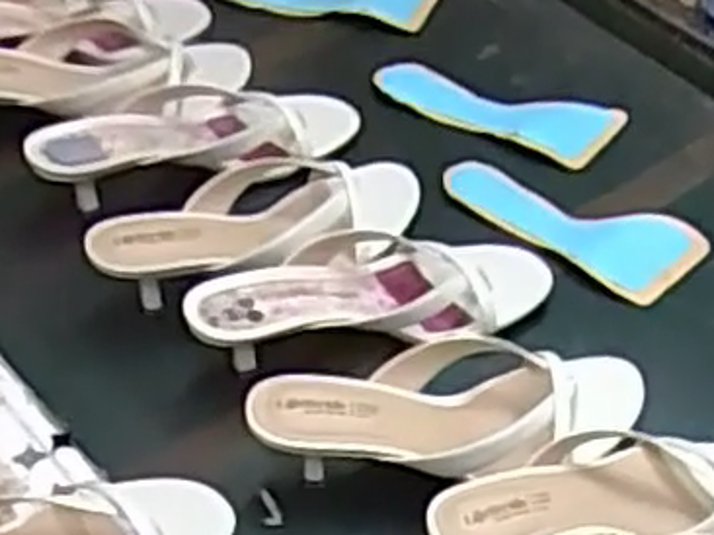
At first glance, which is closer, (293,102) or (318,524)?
(318,524)

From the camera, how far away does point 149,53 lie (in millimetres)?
1093

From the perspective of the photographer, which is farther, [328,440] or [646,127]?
[646,127]

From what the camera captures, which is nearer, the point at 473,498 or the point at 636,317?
the point at 473,498

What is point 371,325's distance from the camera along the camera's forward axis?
2.728 feet

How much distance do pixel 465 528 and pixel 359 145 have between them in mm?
413

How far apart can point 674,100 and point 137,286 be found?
49.3cm

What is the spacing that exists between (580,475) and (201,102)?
1.493 ft

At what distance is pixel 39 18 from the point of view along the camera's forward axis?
3.630ft

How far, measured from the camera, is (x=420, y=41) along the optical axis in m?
1.159

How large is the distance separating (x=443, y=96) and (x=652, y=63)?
7.87 inches

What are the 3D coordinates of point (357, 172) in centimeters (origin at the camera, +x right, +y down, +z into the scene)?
(0.1, -7.2, 99.4)

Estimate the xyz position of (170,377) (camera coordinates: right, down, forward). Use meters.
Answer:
(-0.124, 0.074, 0.863)

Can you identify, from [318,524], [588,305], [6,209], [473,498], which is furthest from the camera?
[6,209]

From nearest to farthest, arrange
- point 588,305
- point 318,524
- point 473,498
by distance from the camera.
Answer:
point 473,498, point 318,524, point 588,305

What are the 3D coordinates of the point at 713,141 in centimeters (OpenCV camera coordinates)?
(29.6, -10.5, 105.4)

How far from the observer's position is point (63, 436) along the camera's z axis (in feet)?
2.574

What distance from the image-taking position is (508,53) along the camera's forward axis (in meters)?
1.159

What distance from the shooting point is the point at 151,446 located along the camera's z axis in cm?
80.1

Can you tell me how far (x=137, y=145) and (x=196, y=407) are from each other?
0.228 meters

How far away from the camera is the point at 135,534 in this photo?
0.688m

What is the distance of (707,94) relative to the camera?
1099mm

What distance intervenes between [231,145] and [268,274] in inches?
6.34
